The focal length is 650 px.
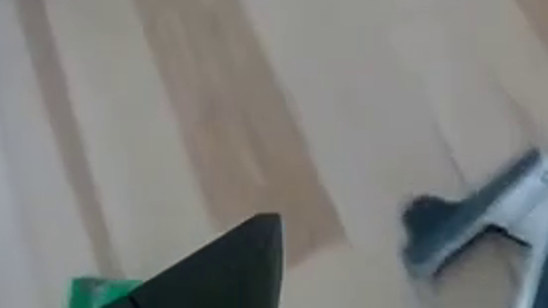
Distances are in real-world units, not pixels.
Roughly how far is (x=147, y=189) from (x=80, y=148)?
4.3 centimetres

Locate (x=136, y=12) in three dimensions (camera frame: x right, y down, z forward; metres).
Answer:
(-0.058, -0.061, 0.290)

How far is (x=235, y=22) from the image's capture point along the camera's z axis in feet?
0.855

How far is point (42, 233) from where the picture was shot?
0.944 ft

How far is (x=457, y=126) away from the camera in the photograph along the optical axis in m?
0.203

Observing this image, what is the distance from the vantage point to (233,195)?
24.3cm

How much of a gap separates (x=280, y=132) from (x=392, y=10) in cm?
5.9

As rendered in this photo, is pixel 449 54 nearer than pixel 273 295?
No

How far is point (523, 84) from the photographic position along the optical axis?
194 millimetres

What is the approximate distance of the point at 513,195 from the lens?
0.175 metres

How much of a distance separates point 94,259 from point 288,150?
3.67 inches

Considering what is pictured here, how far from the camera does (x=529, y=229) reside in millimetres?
170

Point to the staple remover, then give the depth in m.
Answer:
(545,201), 0.171 m

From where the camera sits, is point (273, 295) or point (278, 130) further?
point (278, 130)

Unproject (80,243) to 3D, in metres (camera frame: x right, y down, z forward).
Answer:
(-0.076, 0.035, 0.276)

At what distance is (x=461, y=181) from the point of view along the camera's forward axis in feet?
0.652

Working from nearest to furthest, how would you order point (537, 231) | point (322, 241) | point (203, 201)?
point (537, 231) → point (322, 241) → point (203, 201)

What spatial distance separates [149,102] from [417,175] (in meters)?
0.121
